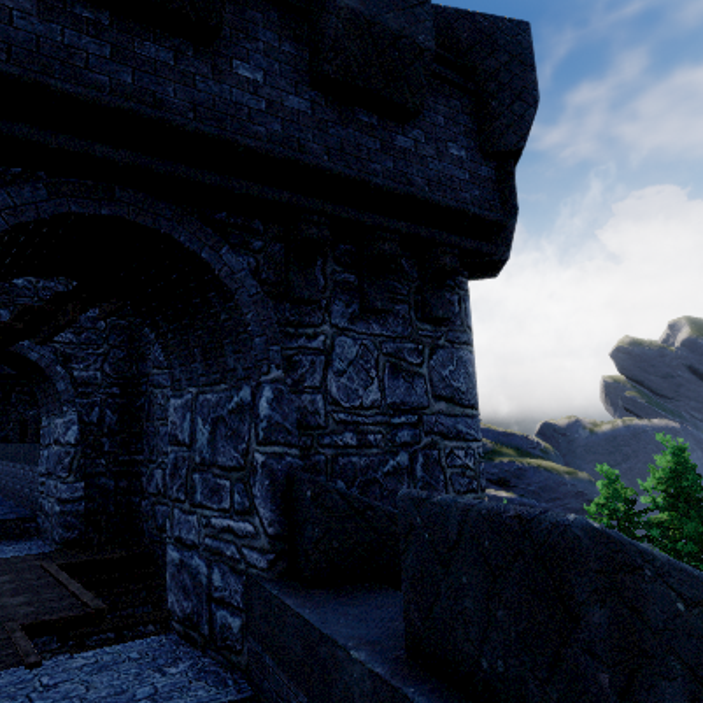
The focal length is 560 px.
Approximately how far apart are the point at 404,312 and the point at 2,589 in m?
7.28

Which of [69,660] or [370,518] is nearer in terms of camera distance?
[370,518]

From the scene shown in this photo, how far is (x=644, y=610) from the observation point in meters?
2.31

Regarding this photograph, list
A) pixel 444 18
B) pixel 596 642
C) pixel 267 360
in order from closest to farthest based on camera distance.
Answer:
pixel 596 642 → pixel 267 360 → pixel 444 18

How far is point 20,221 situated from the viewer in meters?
4.02

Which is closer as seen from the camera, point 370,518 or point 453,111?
point 370,518

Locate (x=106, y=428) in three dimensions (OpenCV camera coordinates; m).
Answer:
(-5.46, 1.72, 11.86)

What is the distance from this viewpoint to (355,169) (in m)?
5.92

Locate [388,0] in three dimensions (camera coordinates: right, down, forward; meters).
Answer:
(0.36, -3.62, 5.83)

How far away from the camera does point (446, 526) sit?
2.98 meters

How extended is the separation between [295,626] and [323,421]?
84.2 inches

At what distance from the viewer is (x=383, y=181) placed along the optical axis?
6.09m

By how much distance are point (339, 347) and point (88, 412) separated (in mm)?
8024

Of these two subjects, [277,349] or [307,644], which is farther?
[277,349]

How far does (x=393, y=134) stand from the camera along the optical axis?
6.40m

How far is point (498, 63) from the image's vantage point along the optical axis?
24.9ft

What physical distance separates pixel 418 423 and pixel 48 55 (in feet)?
16.9

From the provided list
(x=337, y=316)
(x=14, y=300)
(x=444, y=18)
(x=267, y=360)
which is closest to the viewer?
(x=267, y=360)

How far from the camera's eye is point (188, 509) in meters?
6.24

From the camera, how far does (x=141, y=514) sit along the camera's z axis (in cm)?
1160

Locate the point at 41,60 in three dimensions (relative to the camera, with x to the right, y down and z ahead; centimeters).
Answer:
(-233, -219, 389)

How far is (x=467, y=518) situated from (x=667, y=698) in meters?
0.94

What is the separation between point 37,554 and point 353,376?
842cm
